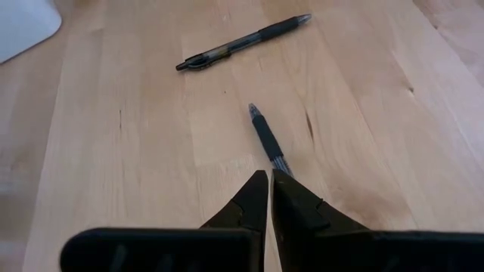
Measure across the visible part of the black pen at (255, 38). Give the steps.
True size ≈ 14.3 cm
Endpoints: (177, 70), (310, 17)
Apparent size = √((310 − 177)² + (70 − 17)²) = 143 px
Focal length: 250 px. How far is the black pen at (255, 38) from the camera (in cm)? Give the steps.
Depth = focal length × true size / apparent size = 250 × 14.3 / 143 = 25.0 cm
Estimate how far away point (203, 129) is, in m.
0.211
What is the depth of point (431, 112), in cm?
18.6
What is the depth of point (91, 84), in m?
0.256
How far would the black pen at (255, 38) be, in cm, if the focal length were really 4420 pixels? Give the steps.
Depth = focal length × true size / apparent size = 4420 × 14.3 / 143 = 442.0 cm
